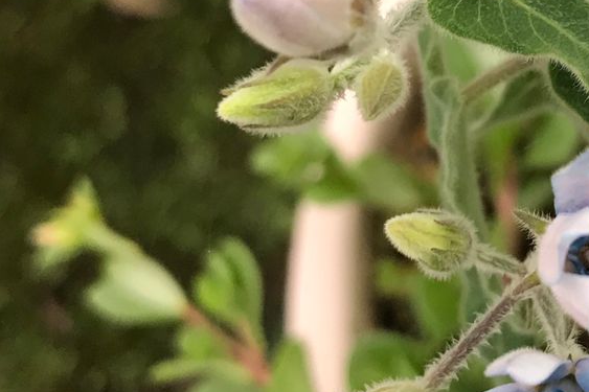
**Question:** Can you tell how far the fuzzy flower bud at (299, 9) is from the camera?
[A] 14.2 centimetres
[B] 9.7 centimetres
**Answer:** [A]

